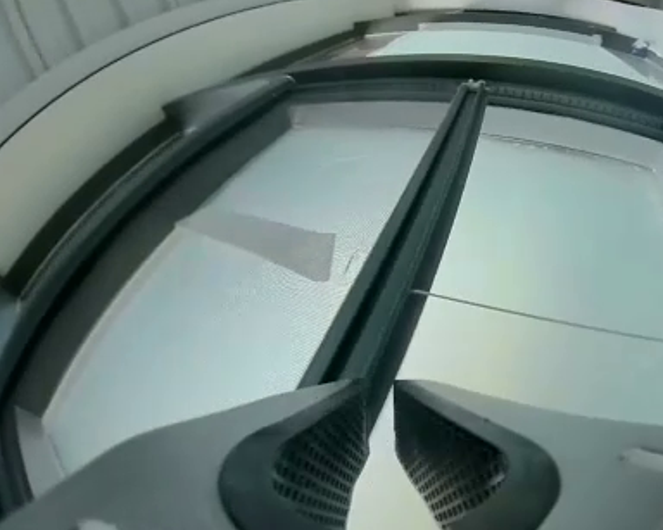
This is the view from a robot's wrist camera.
I want to know how far the surface at <244, 64> is from the camera. (in centimeters) A rough figure will do. Format: JSON
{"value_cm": 107}
depth of the surface at <384, 94>
(in centimeters) A rough figure will do. Format: JSON
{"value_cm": 41}
Okay, how far behind the surface at <247, 372> does the surface at <356, 30> sit? (in centimeters) A rough figure will do. Format: JSON
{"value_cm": 137}
So how far away from us is the surface at <237, 235> in this picture? (in centimeters) A rough figure will do. Format: JSON
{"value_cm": 35}
